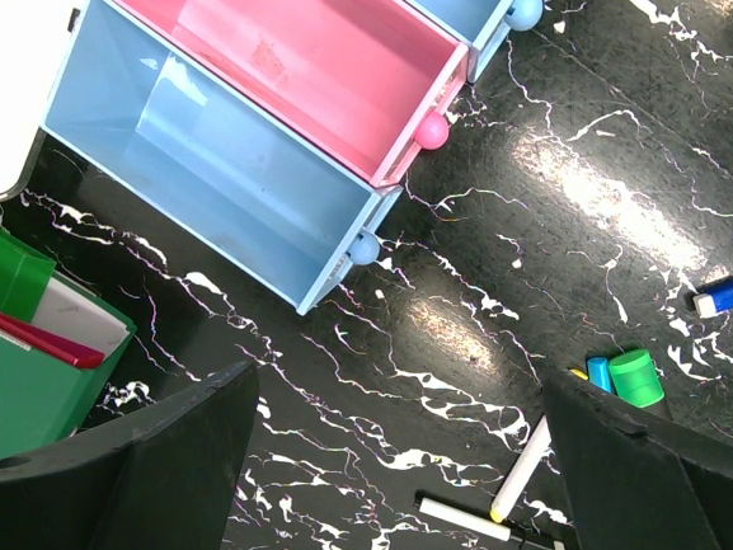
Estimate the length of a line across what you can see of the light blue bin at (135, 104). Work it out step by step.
Real span ≈ 17.8 cm
Edge pixels: (64, 68), (368, 262)
Apparent span = √((368 - 64)² + (262 - 68)²) = 361 px
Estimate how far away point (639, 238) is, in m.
0.302
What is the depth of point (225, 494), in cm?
12.3
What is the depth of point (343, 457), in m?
0.359
